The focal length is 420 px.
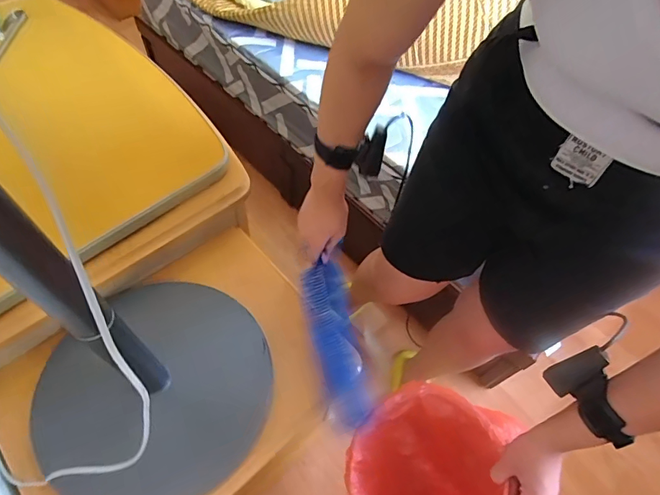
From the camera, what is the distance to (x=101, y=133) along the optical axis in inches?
32.17

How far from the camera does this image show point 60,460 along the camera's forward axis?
0.505 m

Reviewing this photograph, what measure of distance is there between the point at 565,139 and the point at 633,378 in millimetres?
259

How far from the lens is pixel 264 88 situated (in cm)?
120.9

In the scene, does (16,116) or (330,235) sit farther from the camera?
(16,116)

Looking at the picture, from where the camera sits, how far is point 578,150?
399 mm

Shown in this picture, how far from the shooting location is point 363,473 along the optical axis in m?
0.626

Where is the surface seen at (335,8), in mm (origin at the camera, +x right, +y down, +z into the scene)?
(15, -614, 1071)

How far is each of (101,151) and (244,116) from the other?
57.8cm

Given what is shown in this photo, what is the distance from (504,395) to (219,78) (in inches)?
50.80

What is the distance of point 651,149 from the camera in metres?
0.355

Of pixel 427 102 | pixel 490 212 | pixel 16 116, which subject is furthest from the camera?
pixel 427 102

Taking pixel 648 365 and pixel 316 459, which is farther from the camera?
pixel 316 459

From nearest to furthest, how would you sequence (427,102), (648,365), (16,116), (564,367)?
(648,365), (564,367), (16,116), (427,102)

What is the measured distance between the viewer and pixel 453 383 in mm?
1197

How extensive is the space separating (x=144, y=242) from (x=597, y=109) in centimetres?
61.3

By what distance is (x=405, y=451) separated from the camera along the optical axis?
680 millimetres

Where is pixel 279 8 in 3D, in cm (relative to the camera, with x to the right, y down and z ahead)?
(-13.0, -61.5, 107.6)

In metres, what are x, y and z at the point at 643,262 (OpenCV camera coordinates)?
(0.347, 0.016, 0.463)

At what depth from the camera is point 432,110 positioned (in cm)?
113.7

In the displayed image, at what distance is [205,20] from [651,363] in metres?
1.320

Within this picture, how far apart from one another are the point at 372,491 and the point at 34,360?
55.5cm
